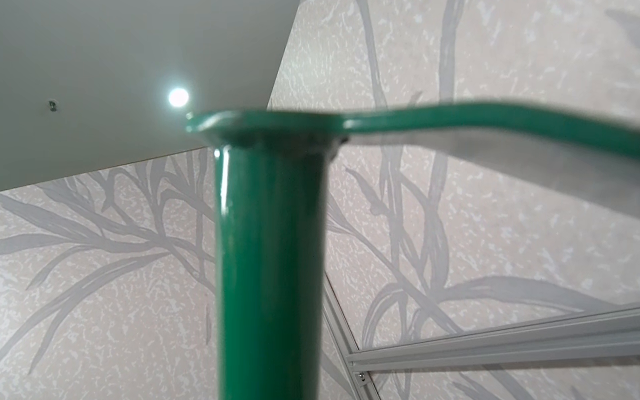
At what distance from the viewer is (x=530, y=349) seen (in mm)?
354

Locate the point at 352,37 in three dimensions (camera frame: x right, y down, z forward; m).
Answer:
(0.040, -0.215, 0.523)

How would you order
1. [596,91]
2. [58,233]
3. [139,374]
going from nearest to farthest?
[596,91] → [139,374] → [58,233]

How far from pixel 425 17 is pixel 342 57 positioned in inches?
5.91

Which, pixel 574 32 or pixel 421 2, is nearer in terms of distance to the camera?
pixel 574 32

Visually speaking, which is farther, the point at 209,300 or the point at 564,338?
the point at 209,300

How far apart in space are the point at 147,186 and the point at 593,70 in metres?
0.703

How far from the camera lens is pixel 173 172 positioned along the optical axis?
732 mm

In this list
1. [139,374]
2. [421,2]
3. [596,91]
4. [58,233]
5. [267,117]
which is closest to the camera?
[267,117]

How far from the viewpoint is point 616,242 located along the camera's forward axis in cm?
32.3

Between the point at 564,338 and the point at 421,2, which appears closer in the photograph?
the point at 564,338

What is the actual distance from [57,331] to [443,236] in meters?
0.653

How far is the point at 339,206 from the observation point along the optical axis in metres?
0.638

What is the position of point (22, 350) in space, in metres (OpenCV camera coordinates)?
(-0.517, 0.243, 0.489)

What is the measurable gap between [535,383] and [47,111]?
164.0 centimetres

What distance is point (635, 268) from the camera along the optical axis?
1.036 feet

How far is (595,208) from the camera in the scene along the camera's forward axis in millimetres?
331

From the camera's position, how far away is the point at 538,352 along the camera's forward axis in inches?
13.70

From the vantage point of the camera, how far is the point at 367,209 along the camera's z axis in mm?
576

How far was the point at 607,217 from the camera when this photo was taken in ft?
1.069

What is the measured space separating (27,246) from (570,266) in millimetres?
814

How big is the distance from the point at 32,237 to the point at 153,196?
23.8 cm

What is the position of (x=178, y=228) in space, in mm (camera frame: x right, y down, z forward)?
(-305, 58, 682)
